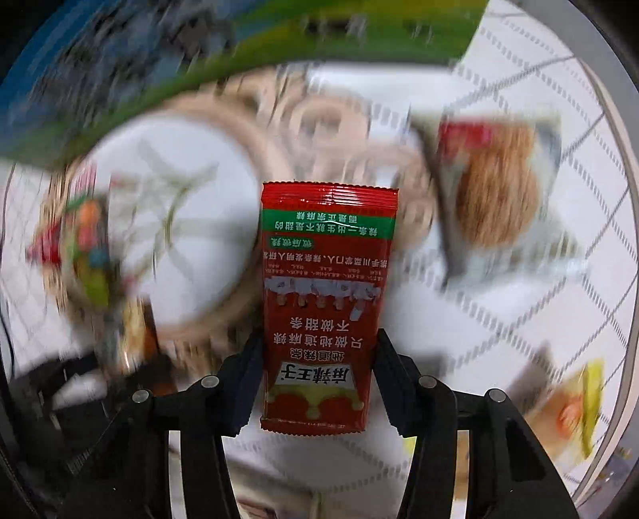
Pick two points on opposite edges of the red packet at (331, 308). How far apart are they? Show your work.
Physical span: about 4.7 cm
Edges: (264, 308), (380, 308)
Span in pixels = 380 - 264 = 116 px
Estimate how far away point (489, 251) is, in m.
0.095
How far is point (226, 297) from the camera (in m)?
0.115
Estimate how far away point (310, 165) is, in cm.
10.0
